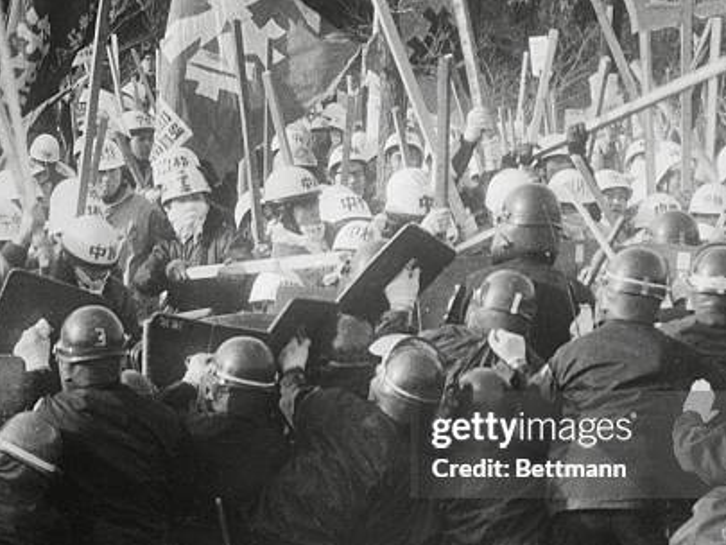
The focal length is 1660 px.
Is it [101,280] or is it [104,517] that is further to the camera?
[101,280]

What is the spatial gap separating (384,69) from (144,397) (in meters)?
4.75

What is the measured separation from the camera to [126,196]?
10.2 metres

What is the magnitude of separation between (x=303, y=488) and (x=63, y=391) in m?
1.06

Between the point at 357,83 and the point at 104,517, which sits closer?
the point at 104,517

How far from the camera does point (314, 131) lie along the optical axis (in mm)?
12988

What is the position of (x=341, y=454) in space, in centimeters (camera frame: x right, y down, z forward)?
(-9, 73, 665)

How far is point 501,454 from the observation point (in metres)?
6.94

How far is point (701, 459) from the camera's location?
694 centimetres

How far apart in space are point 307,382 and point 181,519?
876 millimetres

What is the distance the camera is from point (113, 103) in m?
11.7

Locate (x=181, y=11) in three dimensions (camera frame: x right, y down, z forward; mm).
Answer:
(-1121, -1615, 10280)

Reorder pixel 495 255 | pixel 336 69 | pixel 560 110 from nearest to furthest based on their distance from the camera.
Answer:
pixel 495 255 → pixel 336 69 → pixel 560 110

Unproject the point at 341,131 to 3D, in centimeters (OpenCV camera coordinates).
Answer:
(-17, -111, 1306)

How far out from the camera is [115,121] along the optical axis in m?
11.6

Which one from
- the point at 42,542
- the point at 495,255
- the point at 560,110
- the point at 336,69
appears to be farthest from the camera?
the point at 560,110

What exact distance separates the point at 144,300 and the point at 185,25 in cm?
227

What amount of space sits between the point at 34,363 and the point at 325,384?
4.18 feet

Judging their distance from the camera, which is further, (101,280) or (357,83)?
(357,83)

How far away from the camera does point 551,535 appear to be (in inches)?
275

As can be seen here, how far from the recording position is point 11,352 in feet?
23.7

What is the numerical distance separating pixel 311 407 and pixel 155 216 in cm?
355

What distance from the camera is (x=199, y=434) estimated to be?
678 cm
